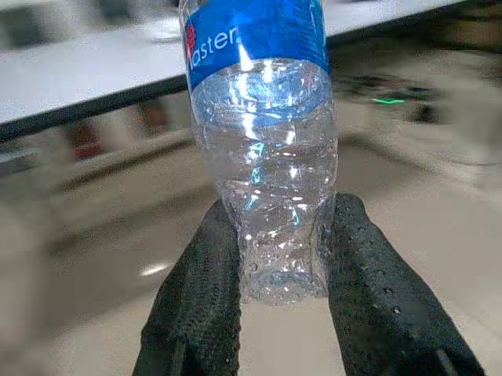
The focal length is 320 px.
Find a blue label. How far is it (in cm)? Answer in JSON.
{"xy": [227, 33], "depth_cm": 8.3}
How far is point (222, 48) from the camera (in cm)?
8.4
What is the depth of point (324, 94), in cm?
8.8
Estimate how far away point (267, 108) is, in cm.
8.5
